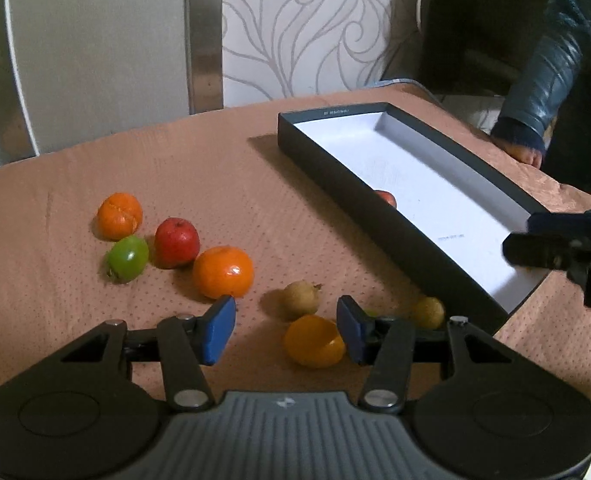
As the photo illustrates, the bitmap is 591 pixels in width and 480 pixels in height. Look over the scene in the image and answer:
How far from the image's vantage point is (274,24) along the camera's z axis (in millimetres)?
508

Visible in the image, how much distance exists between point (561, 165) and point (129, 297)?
80.4 cm

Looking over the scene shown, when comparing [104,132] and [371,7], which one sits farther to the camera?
[371,7]

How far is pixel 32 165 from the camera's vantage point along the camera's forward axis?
320 mm

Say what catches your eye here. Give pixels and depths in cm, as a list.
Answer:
- tan-clothed table (72, 181): 29.5 cm
- dark box (373, 211): 24.9 cm
- red apple (176, 242): 21.0 cm

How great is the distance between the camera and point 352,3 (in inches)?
21.22

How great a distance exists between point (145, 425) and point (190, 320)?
6.0cm

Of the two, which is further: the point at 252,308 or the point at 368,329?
the point at 252,308

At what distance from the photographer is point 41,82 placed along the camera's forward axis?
326mm

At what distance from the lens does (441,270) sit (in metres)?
0.202

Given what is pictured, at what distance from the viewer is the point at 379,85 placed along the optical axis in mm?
662

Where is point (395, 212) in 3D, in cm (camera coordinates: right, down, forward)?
(7.2, -2.0, 22.5)

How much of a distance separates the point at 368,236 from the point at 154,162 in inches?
9.52

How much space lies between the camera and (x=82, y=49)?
33.3 cm

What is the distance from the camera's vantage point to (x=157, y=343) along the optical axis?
86 millimetres

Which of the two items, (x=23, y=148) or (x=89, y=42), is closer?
(x=89, y=42)

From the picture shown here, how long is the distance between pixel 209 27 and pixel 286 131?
0.256m

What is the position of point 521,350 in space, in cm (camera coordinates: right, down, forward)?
(16.8, 8.4, 18.6)
